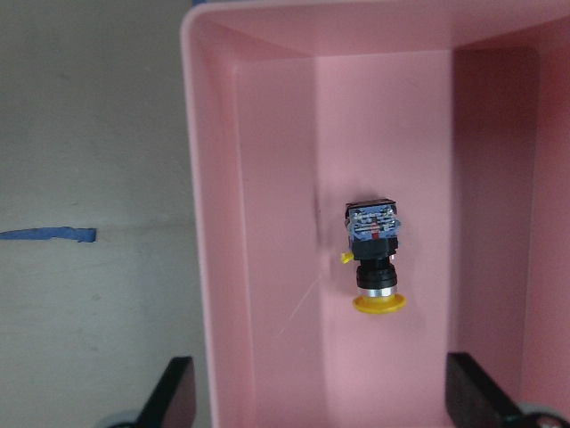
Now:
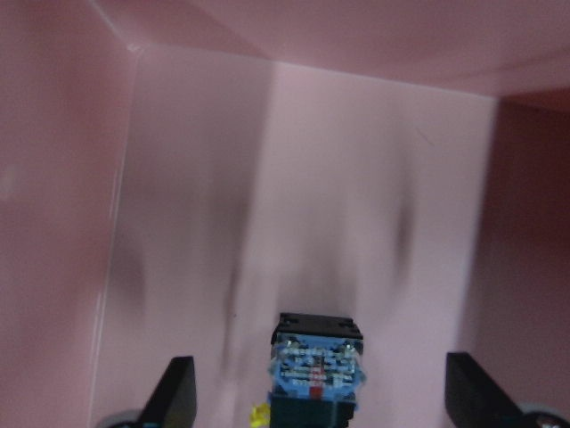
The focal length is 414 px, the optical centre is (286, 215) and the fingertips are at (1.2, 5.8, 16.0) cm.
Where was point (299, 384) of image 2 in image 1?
[366, 233]
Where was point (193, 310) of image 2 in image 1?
[295, 214]
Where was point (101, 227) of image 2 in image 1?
[235, 179]
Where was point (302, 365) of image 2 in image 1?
[365, 223]
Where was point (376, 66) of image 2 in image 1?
[375, 48]
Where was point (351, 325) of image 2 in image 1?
[387, 200]
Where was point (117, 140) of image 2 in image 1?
[233, 124]
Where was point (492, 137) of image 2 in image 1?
[453, 74]
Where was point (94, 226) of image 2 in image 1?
[232, 178]
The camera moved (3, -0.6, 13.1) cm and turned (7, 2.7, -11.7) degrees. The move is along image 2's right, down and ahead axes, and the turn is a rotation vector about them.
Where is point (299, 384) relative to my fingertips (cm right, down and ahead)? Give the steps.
Same point in image 1: (366, 233)
Lens distortion: small
With the camera's turn undone = (366, 233) rotated by (-7, -2.7, 11.7) degrees = (337, 298)
Shift in y = 298 - 384 = -86 px
Pixels from centre = 298 - 215 = 83 px
Depth = (focal length * move down - pixels from centre * move ahead) / shift = (414 * (-0.6) - 83 * 13.1) / (-86) = (-248.4 - 1087.3) / (-86) = -1335.7 / (-86) = 15.5 cm
Right of the camera = (x - centre x) * depth / focal length = (299 - 286) * 15.5 / 414 = 0.5 cm
Down from the camera = (y - centre y) * depth / focal length = (384 - 215) * 15.5 / 414 = 6.3 cm
From the fingertips = (right, down, depth) - fingertips = (0.5, 6.3, 15.5) - (1.2, 5.8, 16.0) = (-0.7, 0.5, -0.5) cm
Between the fingers? yes
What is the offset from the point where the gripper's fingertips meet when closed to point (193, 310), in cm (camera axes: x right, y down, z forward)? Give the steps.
Same point in image 1: (295, 214)
Lens distortion: small
With the camera's turn undone = (295, 214) rotated by (-7, -2.7, 11.7) degrees = (270, 264)
Shift in x = 270 - 193 = 77 px
Pixels from centre = 270 - 286 = -16 px
Depth = (focal length * move right - pixels from centre * move ahead) / shift = (414 * 3 - (-16) * 13.1) / 77 = (1242 - (-209.6)) / 77 = 1451.6 / 77 = 18.9 cm
Right of the camera = (x - centre x) * depth / focal length = (193 - 286) * 18.9 / 414 = -4.2 cm
Down from the camera = (y - centre y) * depth / focal length = (310 - 215) * 18.9 / 414 = 4.3 cm
From the fingertips = (right, down, depth) - fingertips = (-4.2, 4.3, 18.9) - (1.2, 5.8, 16.0) = (-5.4, -1.5, 2.9) cm
Between the fingers? no
